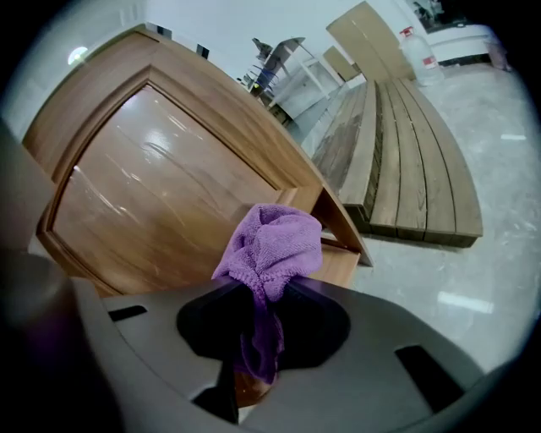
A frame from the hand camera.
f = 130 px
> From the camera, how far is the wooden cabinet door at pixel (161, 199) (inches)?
I'd say 3.4 inches.
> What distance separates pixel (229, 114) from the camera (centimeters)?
It's roughly 9.8 centimeters from the lens.
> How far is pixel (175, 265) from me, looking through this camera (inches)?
Somewhere near 3.7 inches.
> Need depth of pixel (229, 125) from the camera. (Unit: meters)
Looks like 0.101 meters.
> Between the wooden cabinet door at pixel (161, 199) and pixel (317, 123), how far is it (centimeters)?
approx 97.0 centimeters
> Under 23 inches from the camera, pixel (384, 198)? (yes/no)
yes
